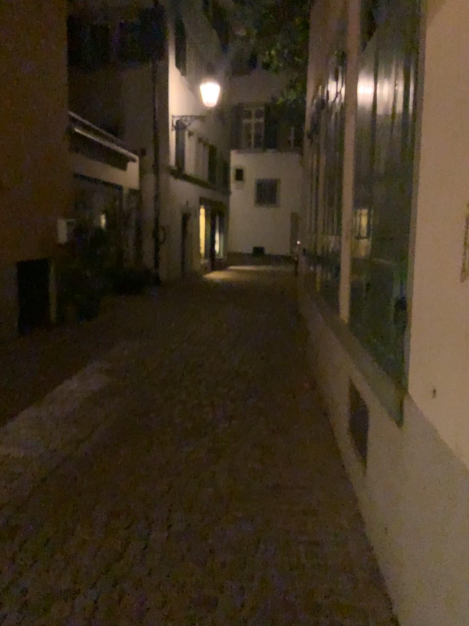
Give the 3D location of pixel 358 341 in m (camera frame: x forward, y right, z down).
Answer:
(3.20, 0.67, 0.16)

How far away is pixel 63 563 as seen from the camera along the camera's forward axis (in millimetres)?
2699

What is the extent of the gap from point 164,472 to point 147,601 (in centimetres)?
122

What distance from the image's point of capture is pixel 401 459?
7.32 feet

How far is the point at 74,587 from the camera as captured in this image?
8.27ft

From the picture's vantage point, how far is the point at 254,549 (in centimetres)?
276

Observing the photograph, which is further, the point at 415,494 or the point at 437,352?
the point at 415,494

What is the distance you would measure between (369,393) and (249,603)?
1.14m

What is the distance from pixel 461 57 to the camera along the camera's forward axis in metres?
1.61

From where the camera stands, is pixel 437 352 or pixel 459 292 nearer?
pixel 459 292

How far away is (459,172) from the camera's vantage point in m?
1.62

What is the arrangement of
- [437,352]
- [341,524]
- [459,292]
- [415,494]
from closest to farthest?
[459,292], [437,352], [415,494], [341,524]

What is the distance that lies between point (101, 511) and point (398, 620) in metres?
1.64

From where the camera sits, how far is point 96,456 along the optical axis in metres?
3.89

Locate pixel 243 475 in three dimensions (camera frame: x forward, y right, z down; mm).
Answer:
(3563, 55, 978)

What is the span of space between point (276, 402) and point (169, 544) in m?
2.31

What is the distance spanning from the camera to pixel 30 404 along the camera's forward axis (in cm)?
484

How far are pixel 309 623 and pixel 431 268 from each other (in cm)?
143

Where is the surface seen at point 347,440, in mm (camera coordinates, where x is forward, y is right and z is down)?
(3509, 667, 752)

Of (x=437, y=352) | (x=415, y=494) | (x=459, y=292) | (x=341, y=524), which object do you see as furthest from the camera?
(x=341, y=524)

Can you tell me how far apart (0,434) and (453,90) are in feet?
12.2

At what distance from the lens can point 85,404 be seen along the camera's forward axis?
4.91 metres
